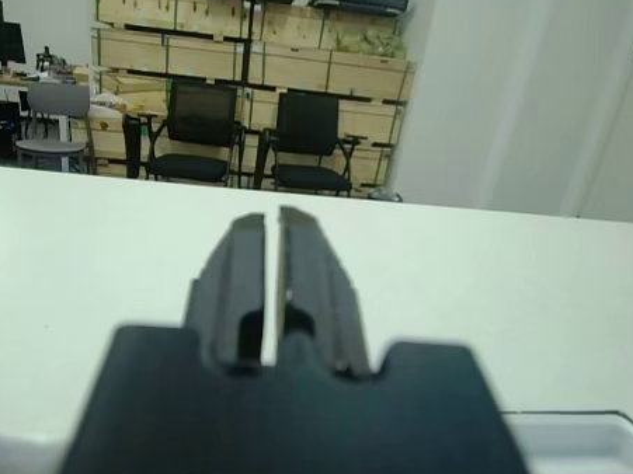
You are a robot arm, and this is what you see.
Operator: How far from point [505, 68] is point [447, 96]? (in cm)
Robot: I get 33.1 centimeters.
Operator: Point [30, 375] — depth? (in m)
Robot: The camera is 0.217 meters from point [30, 375].
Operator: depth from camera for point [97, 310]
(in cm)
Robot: Approximately 28.8 centimeters.
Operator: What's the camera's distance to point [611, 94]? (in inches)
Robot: Somewhere near 99.4 inches.
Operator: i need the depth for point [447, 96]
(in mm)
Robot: It's roughly 2545 millimeters from the lens.
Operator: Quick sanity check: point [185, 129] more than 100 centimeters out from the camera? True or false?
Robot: True
